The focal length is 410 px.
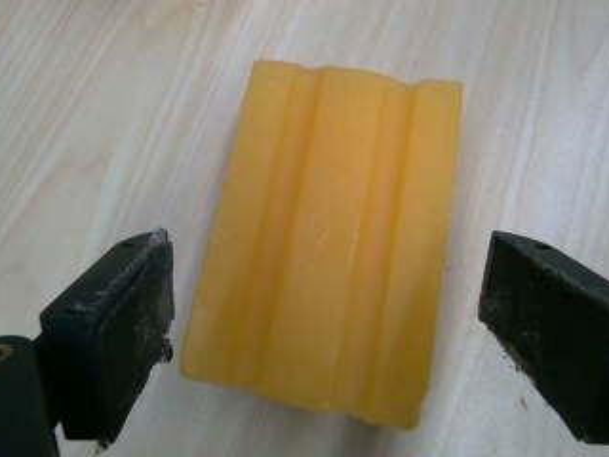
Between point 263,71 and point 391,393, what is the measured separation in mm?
107

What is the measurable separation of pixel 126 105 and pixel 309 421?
0.481 ft

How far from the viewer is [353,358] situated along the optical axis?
11.4 cm

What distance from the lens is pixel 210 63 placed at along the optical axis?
178mm

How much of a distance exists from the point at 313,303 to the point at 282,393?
0.084 feet

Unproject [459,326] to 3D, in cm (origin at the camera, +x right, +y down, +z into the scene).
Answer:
(5.4, 3.4, 14.5)

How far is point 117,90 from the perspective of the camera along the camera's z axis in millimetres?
178

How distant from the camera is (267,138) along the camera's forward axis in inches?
5.16

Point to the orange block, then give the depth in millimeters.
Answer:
[326, 238], 122 millimeters

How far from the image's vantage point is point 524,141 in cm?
16.0

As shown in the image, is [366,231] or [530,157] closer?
[366,231]

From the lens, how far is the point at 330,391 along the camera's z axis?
4.43 inches

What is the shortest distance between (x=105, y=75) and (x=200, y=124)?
5.3 centimetres

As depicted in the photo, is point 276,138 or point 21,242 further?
point 21,242

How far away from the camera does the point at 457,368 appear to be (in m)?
0.141

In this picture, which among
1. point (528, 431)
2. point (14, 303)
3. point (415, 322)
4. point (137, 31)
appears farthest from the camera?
point (137, 31)

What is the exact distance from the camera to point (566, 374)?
74 millimetres

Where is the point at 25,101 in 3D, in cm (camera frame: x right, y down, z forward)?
(-12.5, -5.7, 18.0)
